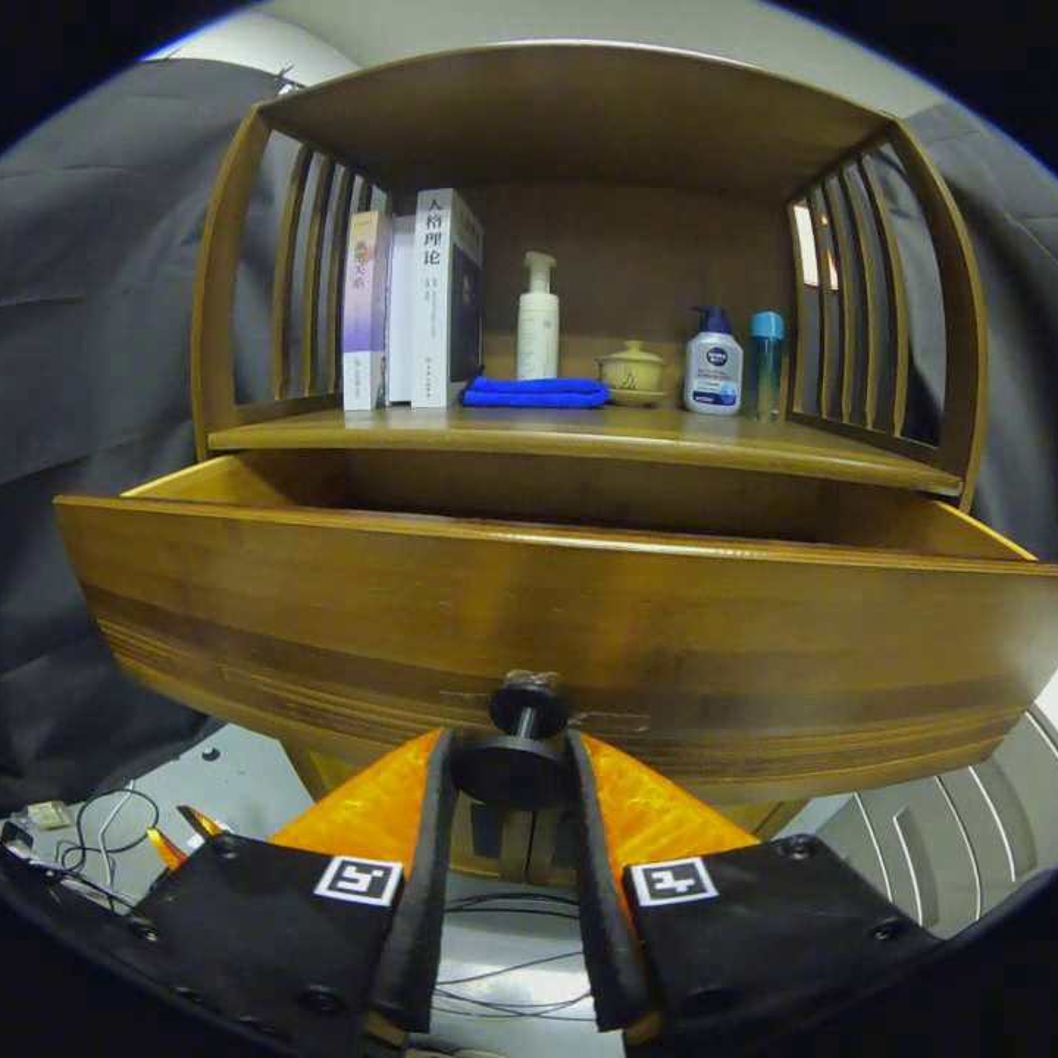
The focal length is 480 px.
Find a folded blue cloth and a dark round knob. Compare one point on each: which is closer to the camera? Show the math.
Folded blue cloth: pixel (535, 393), depth: about 42.6 cm
Dark round knob: pixel (525, 753), depth: about 11.8 cm
Comparison: 11.8 < 42.6
Closer: dark round knob
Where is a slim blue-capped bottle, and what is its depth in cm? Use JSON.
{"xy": [767, 365], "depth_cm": 44.1}
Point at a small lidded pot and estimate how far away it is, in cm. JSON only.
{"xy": [632, 371], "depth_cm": 46.8}
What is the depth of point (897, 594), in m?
0.120
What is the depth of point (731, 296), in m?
0.488
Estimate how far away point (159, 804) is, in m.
0.626
